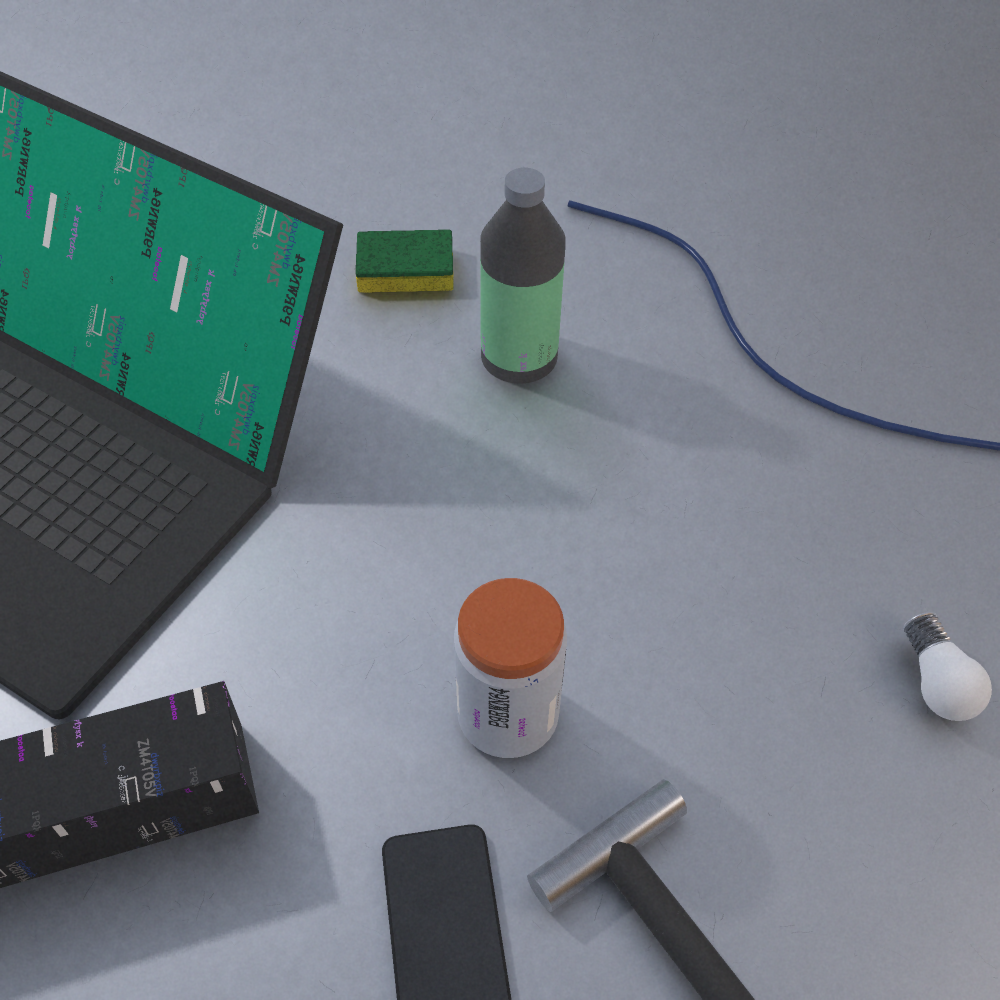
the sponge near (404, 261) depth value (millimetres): 1054
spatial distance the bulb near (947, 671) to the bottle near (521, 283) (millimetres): 420
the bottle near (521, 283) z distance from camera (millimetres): 909
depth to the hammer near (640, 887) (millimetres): 725
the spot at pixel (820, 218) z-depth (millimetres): 1131
